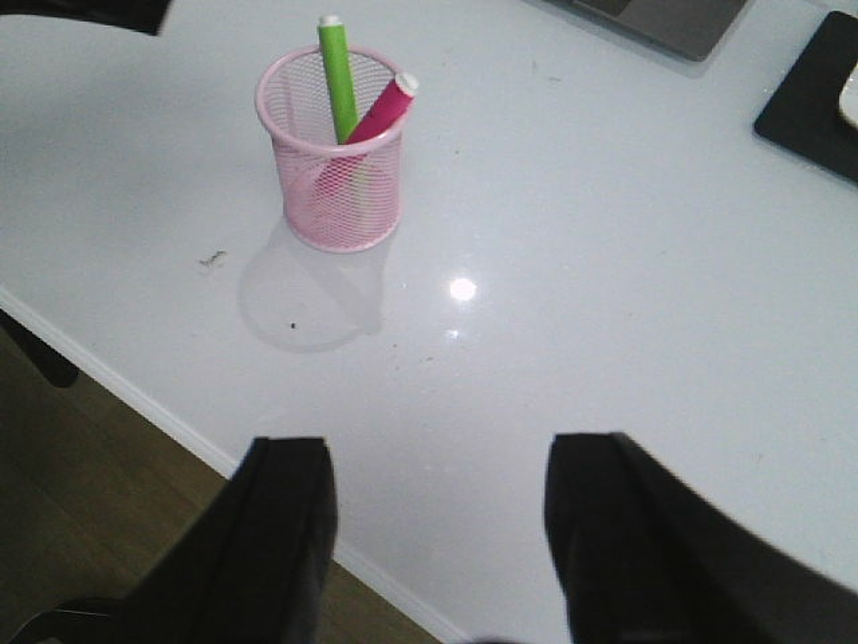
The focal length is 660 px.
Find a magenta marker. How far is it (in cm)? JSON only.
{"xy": [392, 103], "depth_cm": 36.8}
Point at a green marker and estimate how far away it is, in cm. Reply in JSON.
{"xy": [331, 30], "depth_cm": 37.7}
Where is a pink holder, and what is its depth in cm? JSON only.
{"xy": [341, 188], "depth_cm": 38.7}
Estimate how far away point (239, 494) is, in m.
0.10
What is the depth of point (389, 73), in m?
0.40
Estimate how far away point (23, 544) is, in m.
1.11
